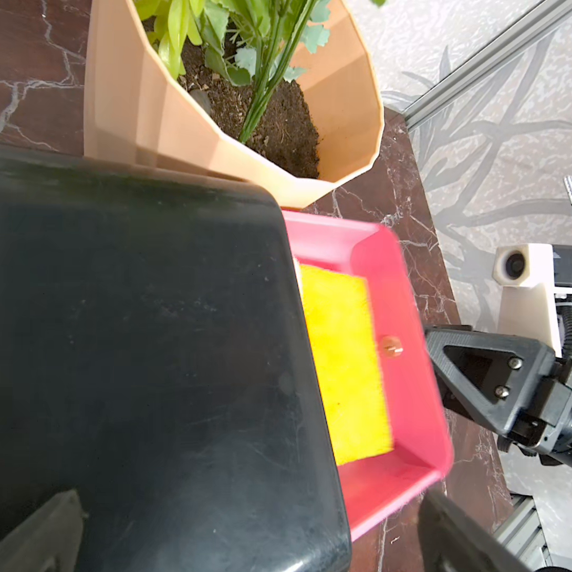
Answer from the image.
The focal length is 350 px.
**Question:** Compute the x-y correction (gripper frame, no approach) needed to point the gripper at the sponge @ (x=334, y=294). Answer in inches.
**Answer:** Right 2.7 inches, down 1.0 inches

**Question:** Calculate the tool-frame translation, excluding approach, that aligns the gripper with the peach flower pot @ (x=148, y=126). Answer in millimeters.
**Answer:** Left 52 millimeters, up 85 millimeters

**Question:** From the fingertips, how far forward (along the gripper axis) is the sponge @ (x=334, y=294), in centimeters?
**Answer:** 18.5 centimeters

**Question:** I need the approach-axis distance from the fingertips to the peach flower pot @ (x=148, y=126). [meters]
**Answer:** 0.148 meters

